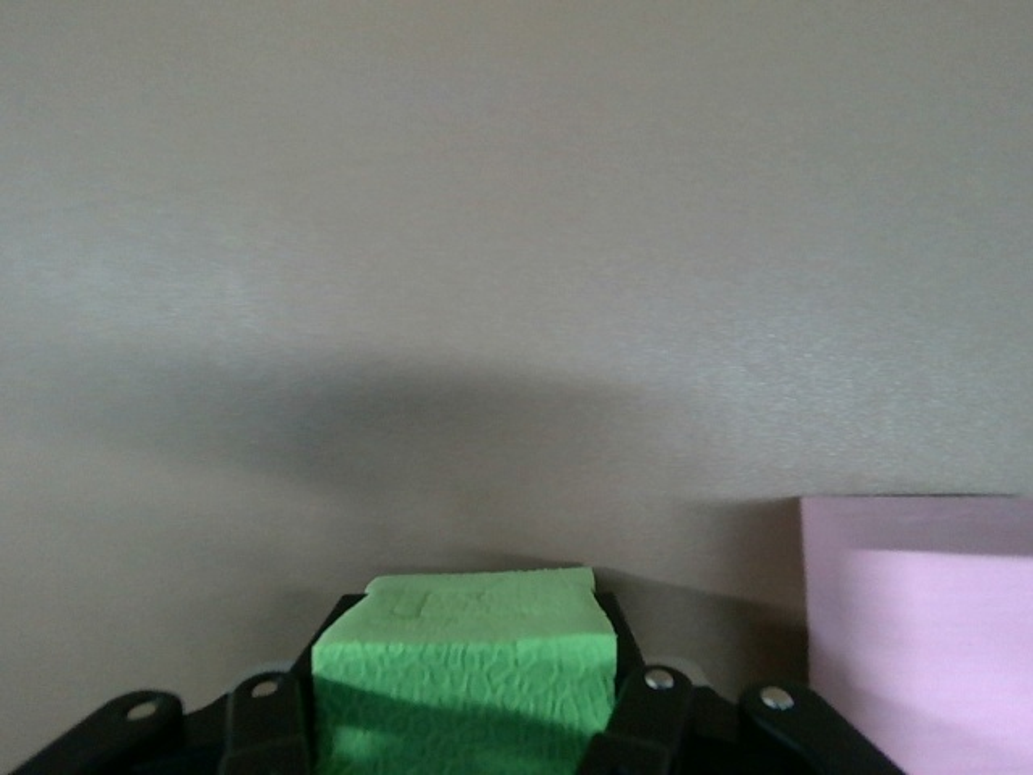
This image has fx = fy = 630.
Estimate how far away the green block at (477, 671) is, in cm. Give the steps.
Actual size: about 5.7 cm
Opposite edges: (313, 671), (614, 671)
Apparent size = 614 - 313 = 301 px
Distance from the camera = focal length * actual size / apparent size = 630 * 5.7 / 301 = 11.9 cm
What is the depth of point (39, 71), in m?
0.201
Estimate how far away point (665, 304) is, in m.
0.176
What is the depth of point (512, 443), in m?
0.180
